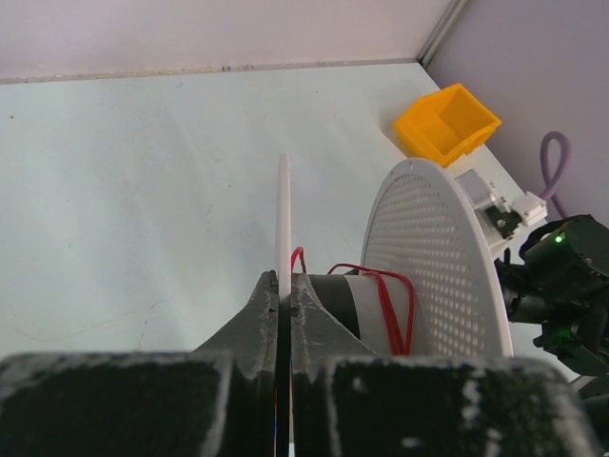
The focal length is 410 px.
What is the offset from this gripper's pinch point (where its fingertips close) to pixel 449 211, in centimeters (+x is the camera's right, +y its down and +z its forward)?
(6.1, -2.6, 0.6)

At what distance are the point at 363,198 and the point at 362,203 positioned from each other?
1.0cm

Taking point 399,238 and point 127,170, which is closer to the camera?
point 399,238

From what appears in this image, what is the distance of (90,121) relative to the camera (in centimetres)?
59.0

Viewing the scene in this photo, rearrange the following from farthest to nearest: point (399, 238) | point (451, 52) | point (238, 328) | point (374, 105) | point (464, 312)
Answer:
point (451, 52) > point (374, 105) > point (399, 238) > point (464, 312) > point (238, 328)

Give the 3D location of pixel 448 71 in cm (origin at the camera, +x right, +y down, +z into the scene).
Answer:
(34.2, -37.3, 98.2)

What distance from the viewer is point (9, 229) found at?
0.47 m

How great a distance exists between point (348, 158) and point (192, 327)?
40.1 centimetres

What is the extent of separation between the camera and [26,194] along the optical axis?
0.50 metres

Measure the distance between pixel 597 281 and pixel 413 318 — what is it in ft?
0.75

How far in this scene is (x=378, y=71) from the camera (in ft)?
2.97

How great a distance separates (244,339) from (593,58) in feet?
2.93

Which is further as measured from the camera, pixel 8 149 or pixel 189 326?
pixel 8 149

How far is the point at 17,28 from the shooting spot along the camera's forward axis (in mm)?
541

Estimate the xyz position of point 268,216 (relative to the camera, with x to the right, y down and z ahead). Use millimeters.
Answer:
(-53, -17, 601)

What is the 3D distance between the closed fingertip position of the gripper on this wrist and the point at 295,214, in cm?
47.1

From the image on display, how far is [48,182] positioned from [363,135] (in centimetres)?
52.2

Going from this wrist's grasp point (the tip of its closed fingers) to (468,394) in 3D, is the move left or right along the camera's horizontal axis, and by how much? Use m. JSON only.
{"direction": "right", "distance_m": 0.019}

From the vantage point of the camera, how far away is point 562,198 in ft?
2.68

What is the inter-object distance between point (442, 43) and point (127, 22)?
28.03 inches

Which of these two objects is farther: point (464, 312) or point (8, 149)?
point (8, 149)

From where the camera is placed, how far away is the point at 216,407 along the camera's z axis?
32mm

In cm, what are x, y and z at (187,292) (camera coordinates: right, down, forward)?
(-14.4, 7.9, 50.0)

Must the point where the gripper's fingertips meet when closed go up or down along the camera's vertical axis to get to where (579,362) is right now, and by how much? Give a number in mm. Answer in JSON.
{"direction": "down", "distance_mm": 104}

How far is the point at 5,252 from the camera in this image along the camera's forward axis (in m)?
0.45

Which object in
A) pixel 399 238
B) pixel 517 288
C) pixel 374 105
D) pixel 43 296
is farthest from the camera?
pixel 374 105

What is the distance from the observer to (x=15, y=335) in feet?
1.36
